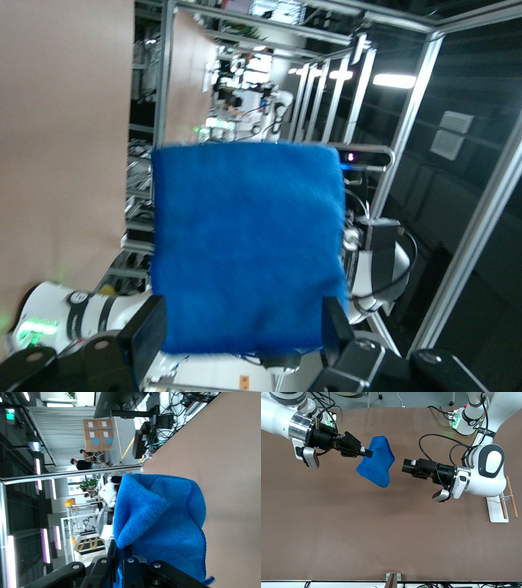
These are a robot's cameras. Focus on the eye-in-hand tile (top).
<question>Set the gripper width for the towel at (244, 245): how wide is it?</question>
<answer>roughly 9.9 centimetres</answer>
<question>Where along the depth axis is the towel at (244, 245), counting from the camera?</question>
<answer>roughly 16.9 centimetres</answer>
